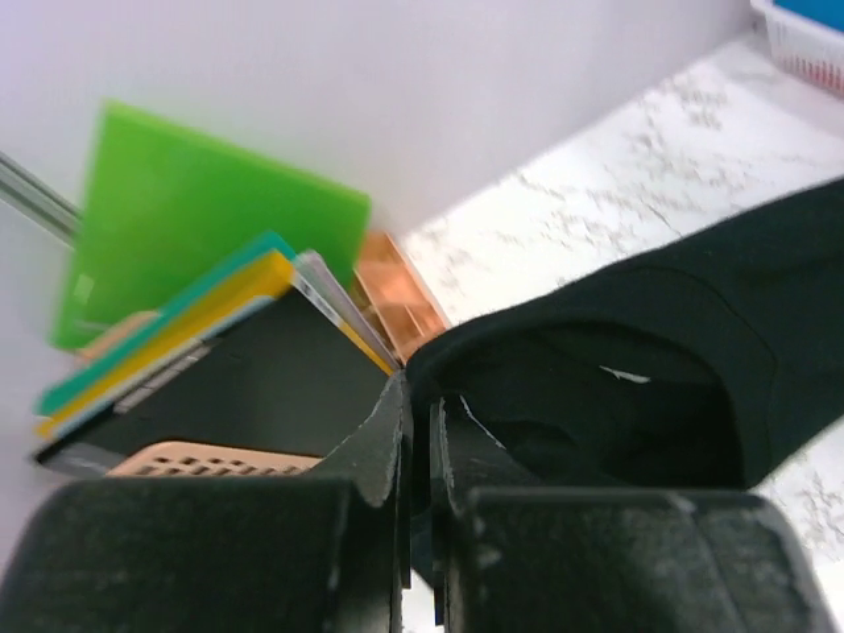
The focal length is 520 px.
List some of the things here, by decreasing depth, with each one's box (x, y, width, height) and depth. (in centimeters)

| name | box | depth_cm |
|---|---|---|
| white plastic basket | [752, 0, 92, 96] | 65.8 |
| green plastic board | [53, 103, 318, 245] | 54.2 |
| black folder | [34, 291, 354, 186] | 43.6 |
| yellow folder | [37, 252, 355, 187] | 39.3 |

